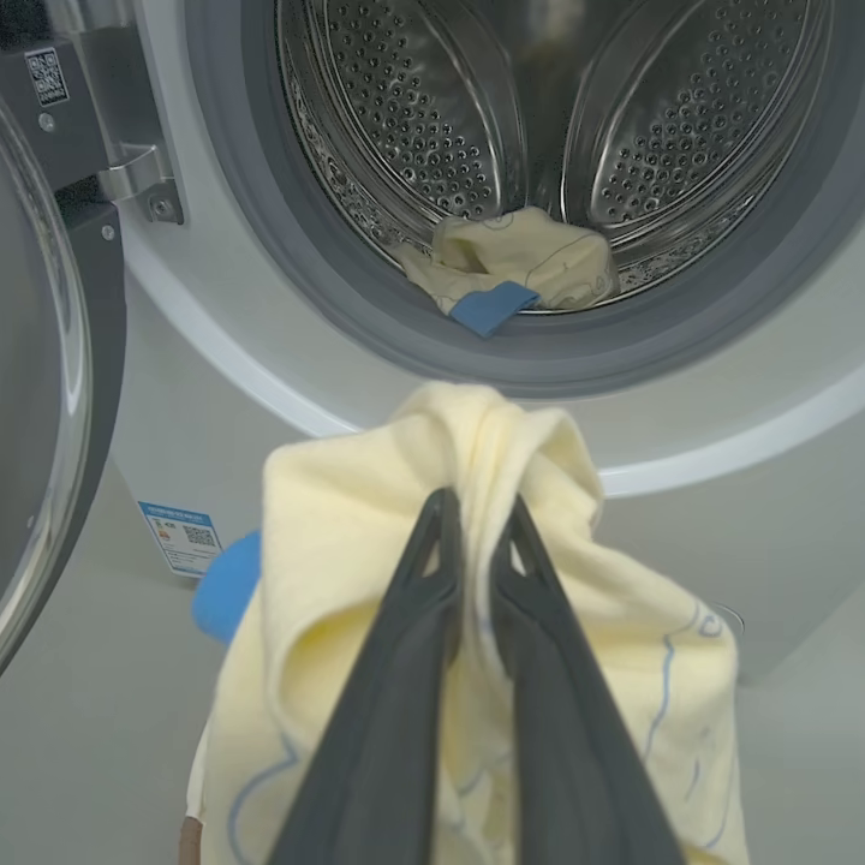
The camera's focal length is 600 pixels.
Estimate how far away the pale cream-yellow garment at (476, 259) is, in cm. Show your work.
Real size ≈ 14.6 cm
Opposite edges: (399, 262), (612, 256)
Apparent size = √((612 - 399)² + (262 - 256)²) = 213 px
Depth = focal length × real size / apparent size = 600 × 14.6 / 213 = 41.1 cm
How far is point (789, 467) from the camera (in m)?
0.374
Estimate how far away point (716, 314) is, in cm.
33.1
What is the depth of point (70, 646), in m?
0.534
